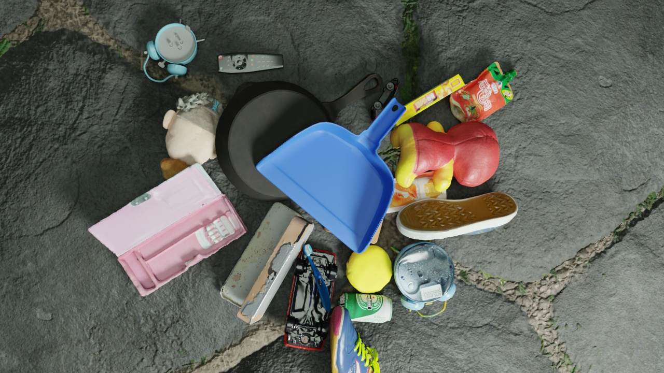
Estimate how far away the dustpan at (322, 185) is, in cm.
85.6
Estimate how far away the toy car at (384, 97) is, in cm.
92.6
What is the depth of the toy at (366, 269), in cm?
93.2
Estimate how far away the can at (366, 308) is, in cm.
92.7
